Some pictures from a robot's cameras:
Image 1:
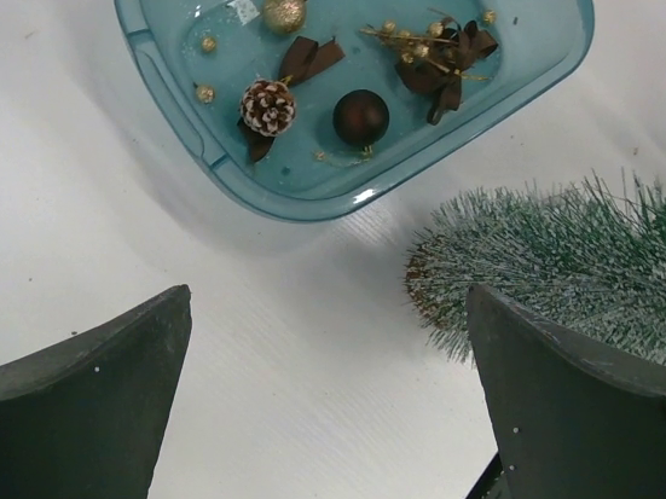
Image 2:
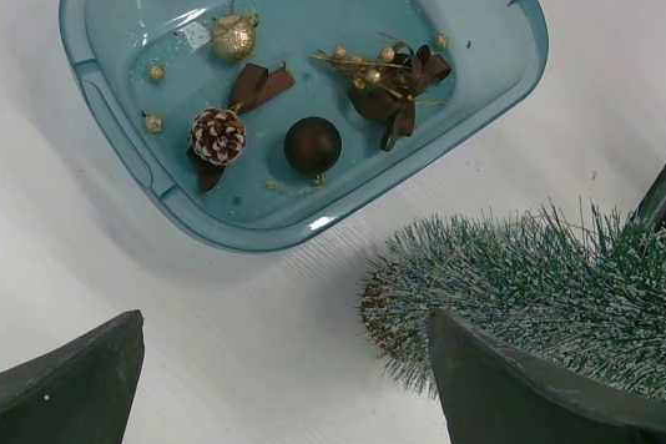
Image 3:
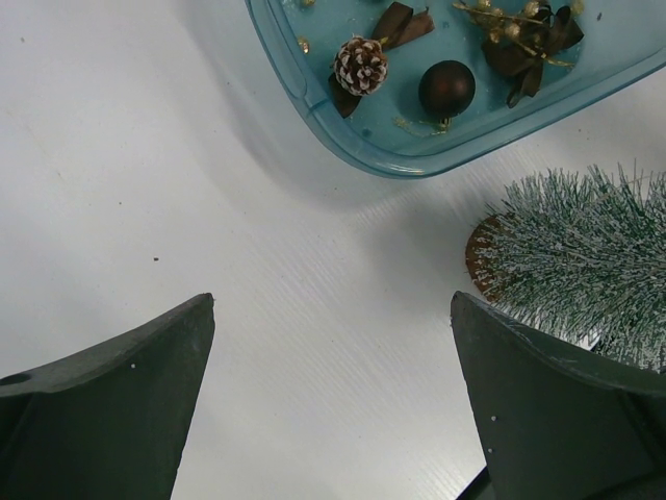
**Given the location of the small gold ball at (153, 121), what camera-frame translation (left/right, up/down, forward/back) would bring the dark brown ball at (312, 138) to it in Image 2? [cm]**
13 centimetres left, 2 centimetres up, 1 centimetre forward.

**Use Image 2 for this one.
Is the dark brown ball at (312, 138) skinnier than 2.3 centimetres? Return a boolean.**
False

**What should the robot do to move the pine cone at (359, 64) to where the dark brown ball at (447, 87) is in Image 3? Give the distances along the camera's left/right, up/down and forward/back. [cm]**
7 centimetres right, 1 centimetre down, 1 centimetre forward.

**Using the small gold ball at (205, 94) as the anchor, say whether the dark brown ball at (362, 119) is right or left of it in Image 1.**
Right.

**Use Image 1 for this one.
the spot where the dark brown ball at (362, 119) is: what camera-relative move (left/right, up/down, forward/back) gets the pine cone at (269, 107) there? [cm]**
7 centimetres right, 1 centimetre down, 1 centimetre forward.

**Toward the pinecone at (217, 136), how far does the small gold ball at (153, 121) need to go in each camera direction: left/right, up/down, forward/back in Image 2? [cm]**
5 centimetres right, 2 centimetres down, 2 centimetres back.

